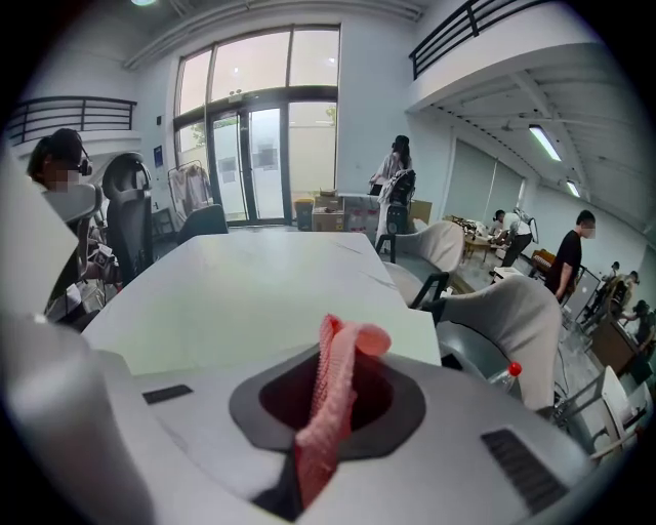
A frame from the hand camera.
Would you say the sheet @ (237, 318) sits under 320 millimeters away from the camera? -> Yes
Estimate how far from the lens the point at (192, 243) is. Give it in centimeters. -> 47.0 centimeters or so.
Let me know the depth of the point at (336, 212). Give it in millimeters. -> Estimated at 2270 millimeters.
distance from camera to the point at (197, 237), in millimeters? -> I'd say 523 millimeters.
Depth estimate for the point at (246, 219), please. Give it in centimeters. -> Roughly 308.6 centimeters.
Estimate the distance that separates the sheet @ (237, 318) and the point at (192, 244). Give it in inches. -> That's roughly 18.7 inches.
